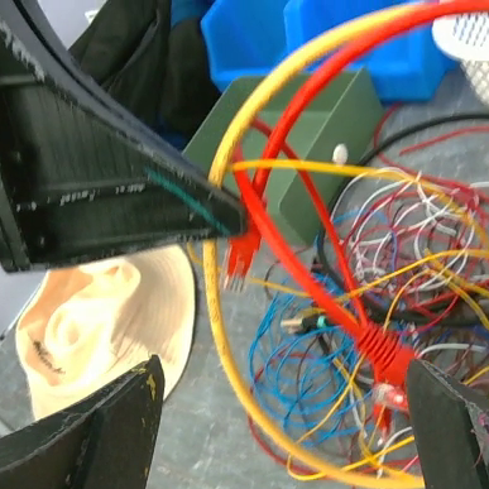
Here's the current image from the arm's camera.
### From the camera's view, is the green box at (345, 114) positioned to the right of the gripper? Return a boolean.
True

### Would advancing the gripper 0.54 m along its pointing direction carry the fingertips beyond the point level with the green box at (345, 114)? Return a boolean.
True

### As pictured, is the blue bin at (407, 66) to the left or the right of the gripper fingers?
Right

